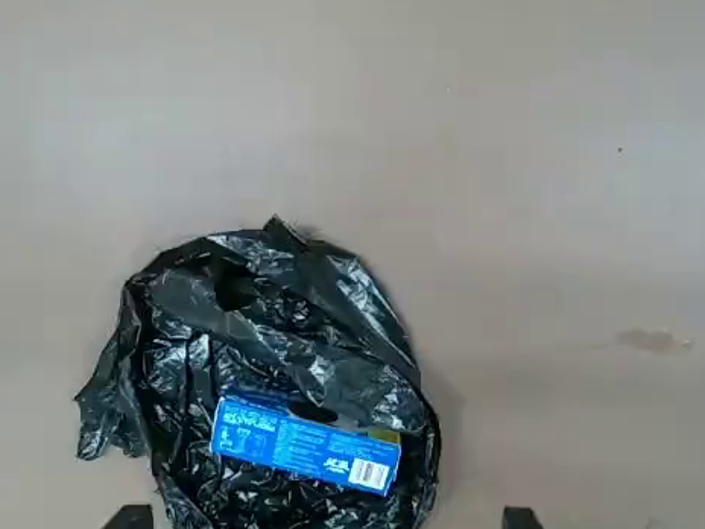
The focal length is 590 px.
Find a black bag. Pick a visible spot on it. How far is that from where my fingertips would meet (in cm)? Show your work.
Where the fingertips would meet: at (331, 516), depth ~ 15.6 cm
Black bag: at (271, 309), depth ~ 50.7 cm
Forward = object depth - fingertip depth = 50.7 - 15.6 = 35.1 cm
Right of the fingertips ~ -7.0 cm
Down from the fingertips ~ -6.4 cm
Distance = sqrt(forward**2 + right**2 + down**2) = sqrt(35.1**2 + (-7.0)**2 + (-6.4)**2) = 36.4 cm
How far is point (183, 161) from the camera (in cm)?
56.3
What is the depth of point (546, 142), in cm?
55.9
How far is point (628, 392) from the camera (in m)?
0.61
